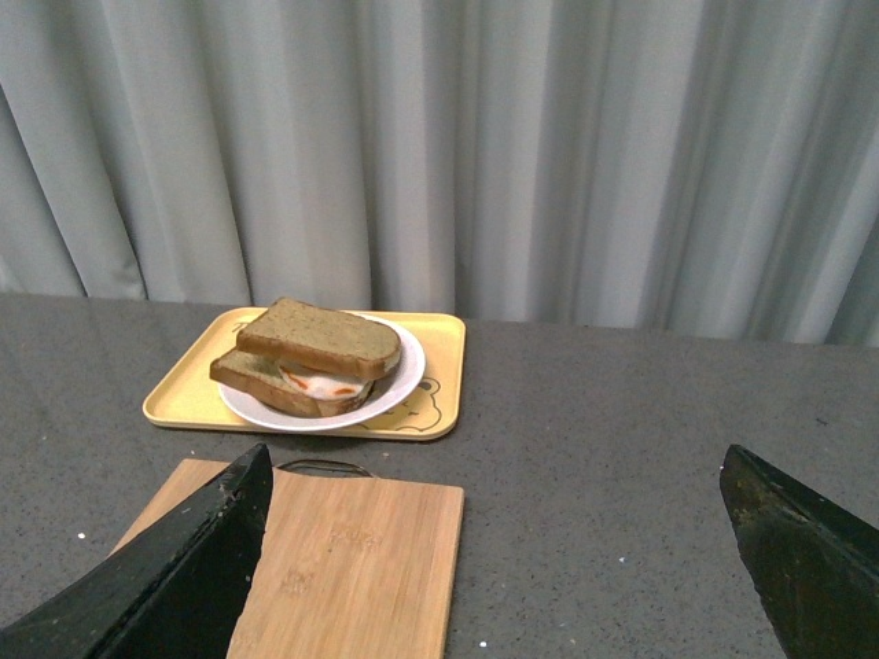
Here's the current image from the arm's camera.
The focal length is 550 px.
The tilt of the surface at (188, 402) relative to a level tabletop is 0 degrees.
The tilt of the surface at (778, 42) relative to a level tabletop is 87 degrees.
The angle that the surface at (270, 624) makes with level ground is 9 degrees.
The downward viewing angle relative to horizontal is 30 degrees.
